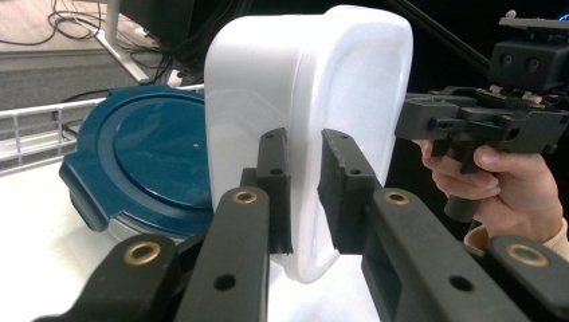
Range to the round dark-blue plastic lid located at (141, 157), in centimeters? Depth: 19.4 centimeters.
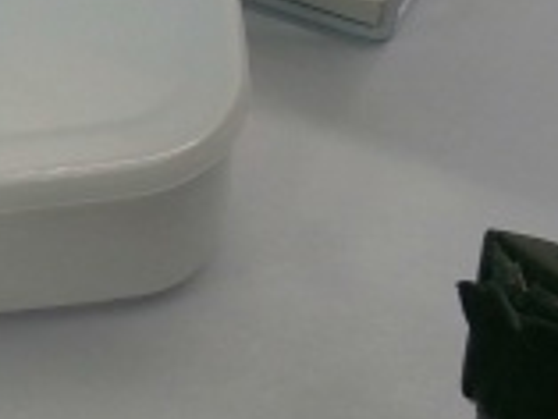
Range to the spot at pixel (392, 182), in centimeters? Depth: 23.7 centimeters.
